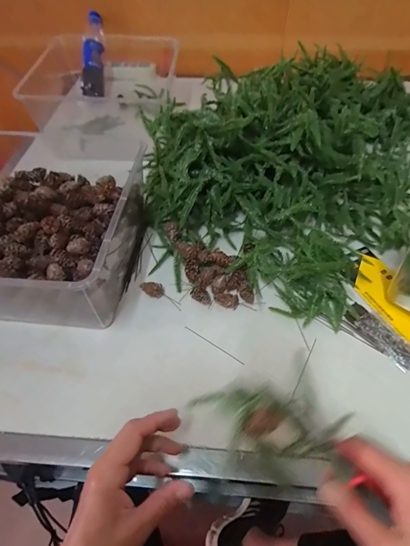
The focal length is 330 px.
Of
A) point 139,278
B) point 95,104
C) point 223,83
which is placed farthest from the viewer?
point 95,104

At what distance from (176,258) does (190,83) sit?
573mm

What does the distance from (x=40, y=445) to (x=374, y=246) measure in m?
0.579

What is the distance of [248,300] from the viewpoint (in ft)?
1.644

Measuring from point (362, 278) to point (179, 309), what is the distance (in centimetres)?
30.1

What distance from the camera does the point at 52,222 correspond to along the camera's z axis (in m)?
0.449

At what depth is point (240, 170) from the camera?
0.611 meters

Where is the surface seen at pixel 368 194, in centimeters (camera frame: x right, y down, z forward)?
(30.8, -14.9, 61.4)

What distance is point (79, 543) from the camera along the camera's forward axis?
10.08 inches

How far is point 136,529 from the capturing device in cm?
25.5

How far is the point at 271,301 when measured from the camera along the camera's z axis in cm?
50.4

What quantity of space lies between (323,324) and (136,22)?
3.058 ft

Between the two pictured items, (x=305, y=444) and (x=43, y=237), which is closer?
(x=305, y=444)

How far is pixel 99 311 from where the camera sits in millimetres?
457

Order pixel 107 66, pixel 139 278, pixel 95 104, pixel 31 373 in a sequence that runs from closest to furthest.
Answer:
pixel 31 373
pixel 139 278
pixel 95 104
pixel 107 66

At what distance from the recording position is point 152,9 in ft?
2.834

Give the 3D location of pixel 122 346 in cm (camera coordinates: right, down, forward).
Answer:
(-12.0, 10.6, 47.1)

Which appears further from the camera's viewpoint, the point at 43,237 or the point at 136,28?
the point at 136,28

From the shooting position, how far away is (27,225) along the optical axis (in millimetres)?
470

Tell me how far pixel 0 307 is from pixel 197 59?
3.145 feet

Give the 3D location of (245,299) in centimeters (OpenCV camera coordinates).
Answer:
(6.2, 4.0, 50.2)

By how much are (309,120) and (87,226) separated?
0.391 meters
